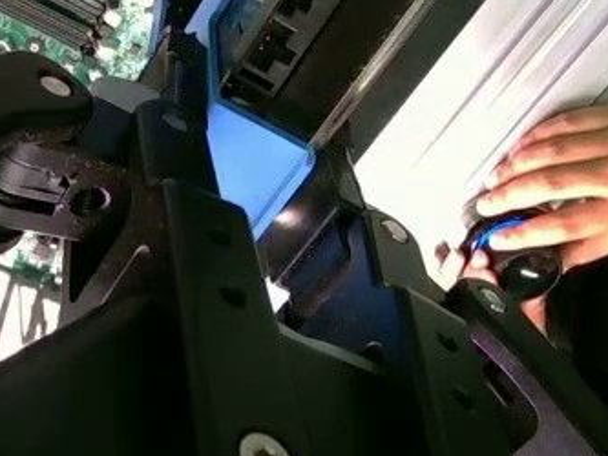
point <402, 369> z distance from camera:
0.095m.
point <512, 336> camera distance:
0.117m.
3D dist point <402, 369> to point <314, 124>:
0.066m.
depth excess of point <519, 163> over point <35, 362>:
0.423m.
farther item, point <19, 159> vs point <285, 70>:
Point <285, 70>.
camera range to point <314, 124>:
0.148m.
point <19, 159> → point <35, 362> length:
0.040m.
